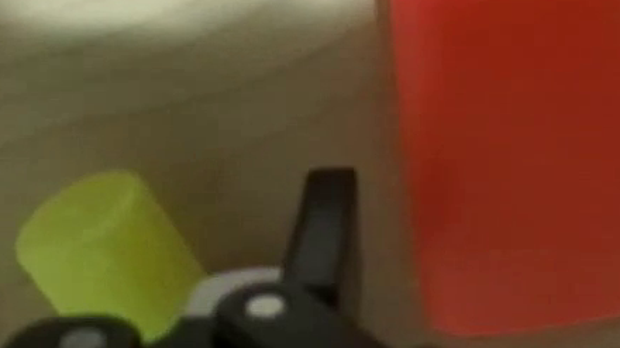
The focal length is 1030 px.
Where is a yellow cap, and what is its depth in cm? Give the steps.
Position in the image: (109, 259)
Edges: (53, 306), (168, 220)
Size in pixels = √((168 - 53)² + (306 - 220)²) = 144 px
Physical size ≈ 2.2 cm
Distance from the camera = focal length · physical size / size in pixels = 1030 · 2.2 / 144 = 15.7 cm
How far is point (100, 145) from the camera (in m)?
0.17
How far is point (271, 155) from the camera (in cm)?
17.8
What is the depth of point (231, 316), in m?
0.11
